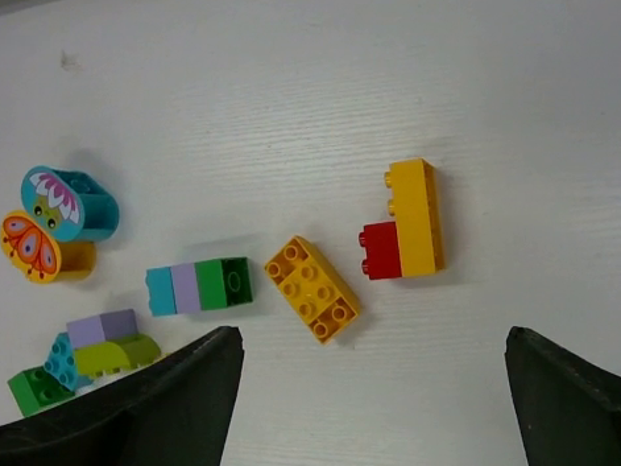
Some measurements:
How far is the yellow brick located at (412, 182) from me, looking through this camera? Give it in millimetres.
Approx. 280 mm
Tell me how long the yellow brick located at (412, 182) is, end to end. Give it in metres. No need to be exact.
Approx. 0.06 m
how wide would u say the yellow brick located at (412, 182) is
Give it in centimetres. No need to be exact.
Approx. 2 cm
